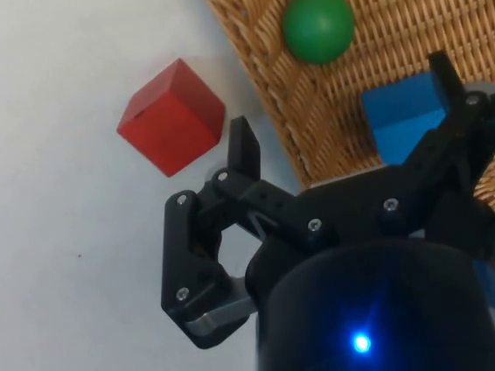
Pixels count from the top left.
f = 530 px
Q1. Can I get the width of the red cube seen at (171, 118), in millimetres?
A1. 67mm

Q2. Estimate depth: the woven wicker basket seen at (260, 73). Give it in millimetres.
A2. 314mm

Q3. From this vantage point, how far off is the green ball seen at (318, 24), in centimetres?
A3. 31.3cm

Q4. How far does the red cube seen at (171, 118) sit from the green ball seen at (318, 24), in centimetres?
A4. 10.9cm

